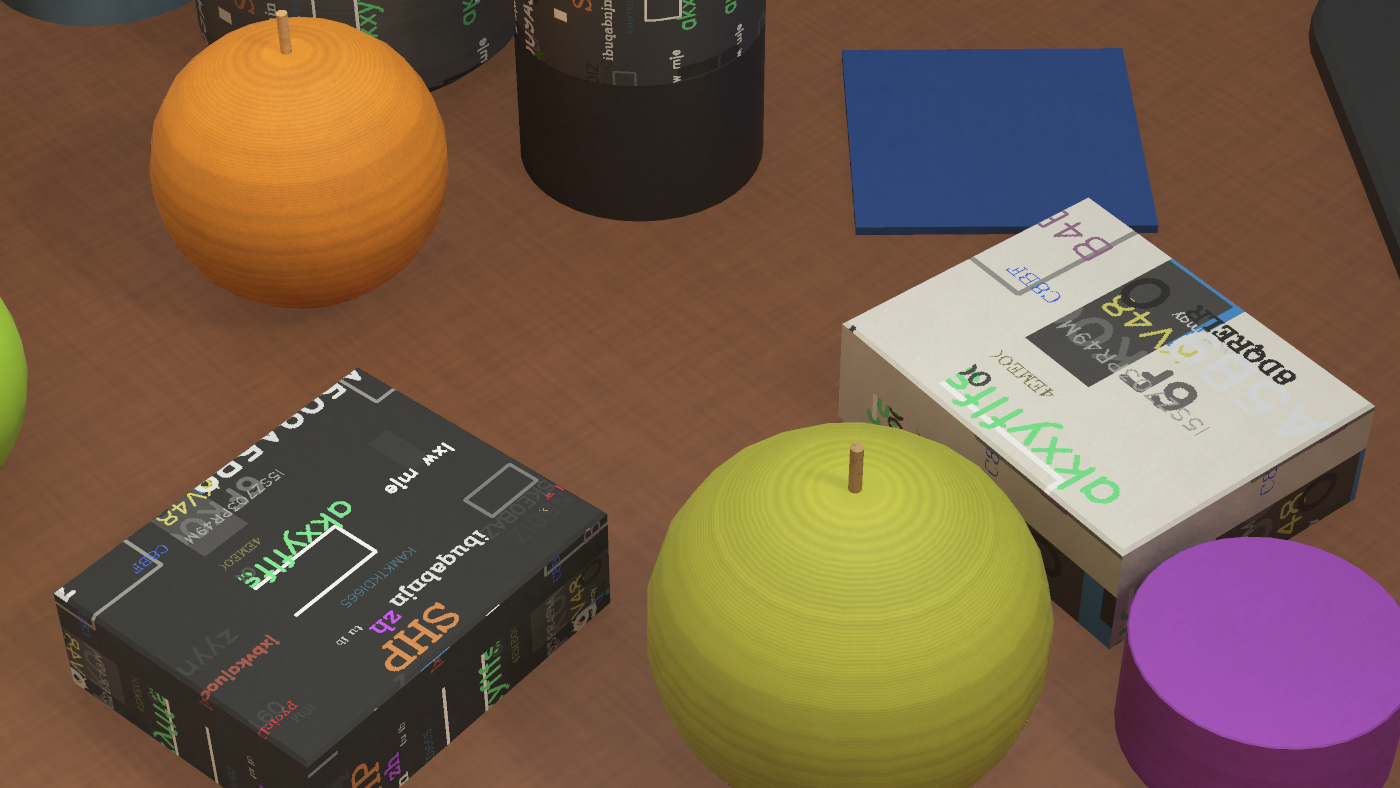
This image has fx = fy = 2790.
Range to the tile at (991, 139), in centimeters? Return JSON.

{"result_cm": 68.7}

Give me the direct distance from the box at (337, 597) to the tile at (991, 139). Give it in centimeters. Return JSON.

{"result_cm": 22.8}

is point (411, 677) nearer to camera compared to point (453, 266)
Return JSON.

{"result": true}

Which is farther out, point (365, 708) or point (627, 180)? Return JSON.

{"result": "point (627, 180)"}

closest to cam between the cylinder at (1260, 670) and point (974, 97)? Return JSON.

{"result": "cylinder at (1260, 670)"}

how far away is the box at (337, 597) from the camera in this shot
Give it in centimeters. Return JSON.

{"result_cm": 53.9}

